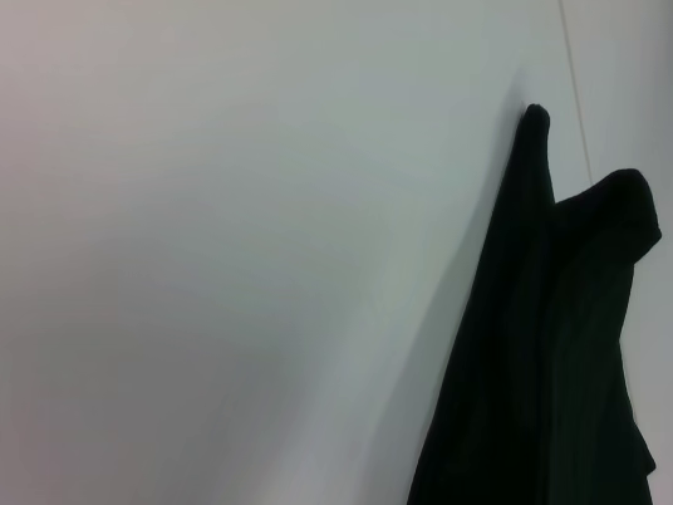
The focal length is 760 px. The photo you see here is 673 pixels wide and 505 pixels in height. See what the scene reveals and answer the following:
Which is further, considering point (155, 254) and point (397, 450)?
point (397, 450)

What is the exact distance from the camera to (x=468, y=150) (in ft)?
0.879

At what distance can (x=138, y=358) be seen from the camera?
0.129 metres

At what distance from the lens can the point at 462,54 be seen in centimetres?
26.6

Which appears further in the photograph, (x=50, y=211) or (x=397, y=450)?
(x=397, y=450)

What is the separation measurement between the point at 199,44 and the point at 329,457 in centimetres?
9.6

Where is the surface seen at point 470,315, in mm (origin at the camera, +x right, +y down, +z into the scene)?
(47, 22, 266)

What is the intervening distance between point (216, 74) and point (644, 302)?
0.535 metres

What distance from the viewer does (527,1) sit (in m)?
0.338

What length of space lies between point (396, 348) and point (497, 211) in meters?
0.104

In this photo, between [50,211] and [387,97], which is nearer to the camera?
[50,211]

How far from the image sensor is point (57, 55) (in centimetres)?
11.7

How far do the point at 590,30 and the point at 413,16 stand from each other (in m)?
0.263

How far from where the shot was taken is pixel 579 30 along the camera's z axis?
42.4cm

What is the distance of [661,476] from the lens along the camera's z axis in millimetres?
654

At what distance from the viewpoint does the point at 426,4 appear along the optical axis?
239 millimetres

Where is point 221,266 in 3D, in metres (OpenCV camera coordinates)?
(-0.022, 0.003, 0.148)
